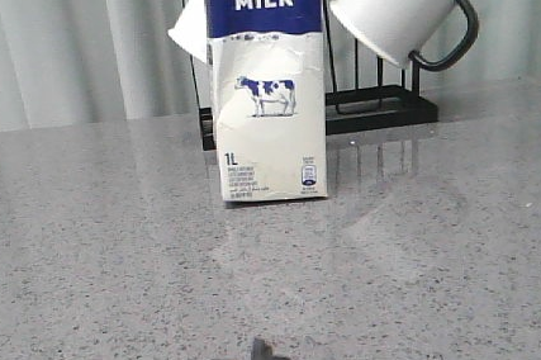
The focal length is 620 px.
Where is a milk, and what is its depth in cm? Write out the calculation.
Pixel: (265, 29)
Opposite edges: (212, 91), (324, 86)
Size in pixels = sqrt((324 - 212)**2 + (91 - 86)**2) = 112 px
Actual size ~ 7.1 cm
Depth = focal length * actual size / size in pixels = 620 * 7.1 / 112 = 39.3 cm
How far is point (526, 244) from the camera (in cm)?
34.2
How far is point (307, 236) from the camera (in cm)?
37.8
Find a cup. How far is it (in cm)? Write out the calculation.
Pixel: (392, 14)
Opposite edges: (345, 25), (478, 25)
Size in pixels = 478 - 345 = 133 px
Actual size ~ 11.0 cm
Depth = focal length * actual size / size in pixels = 620 * 11.0 / 133 = 51.3 cm
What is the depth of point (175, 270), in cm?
35.2
